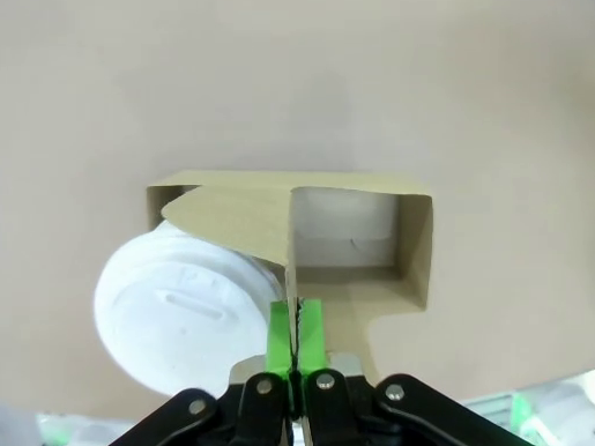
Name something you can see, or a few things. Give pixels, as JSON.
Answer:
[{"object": "cup lid", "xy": [179, 312]}, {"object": "carrier", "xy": [352, 193]}]

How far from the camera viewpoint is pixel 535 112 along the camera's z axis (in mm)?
437

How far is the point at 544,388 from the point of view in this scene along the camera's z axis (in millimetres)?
477

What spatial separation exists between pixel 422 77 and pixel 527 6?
193mm

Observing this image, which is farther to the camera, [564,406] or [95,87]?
[564,406]

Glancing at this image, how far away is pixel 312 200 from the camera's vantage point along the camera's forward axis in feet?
1.391

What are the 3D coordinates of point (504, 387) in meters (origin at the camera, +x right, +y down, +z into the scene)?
(0.269, 0.213, 0.469)

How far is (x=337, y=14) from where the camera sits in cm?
41.2

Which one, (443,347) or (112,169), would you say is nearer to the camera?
(112,169)

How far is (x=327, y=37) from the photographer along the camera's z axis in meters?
0.414

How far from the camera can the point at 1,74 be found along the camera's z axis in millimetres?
390

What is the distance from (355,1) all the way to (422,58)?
96mm

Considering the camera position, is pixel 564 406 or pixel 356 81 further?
pixel 564 406

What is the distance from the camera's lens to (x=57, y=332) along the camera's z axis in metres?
0.426

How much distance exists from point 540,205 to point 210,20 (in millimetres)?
433

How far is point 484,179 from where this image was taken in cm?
44.0

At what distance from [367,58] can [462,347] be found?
13.66 inches

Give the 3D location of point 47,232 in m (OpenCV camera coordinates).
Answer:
(-0.280, 0.011, 0.414)
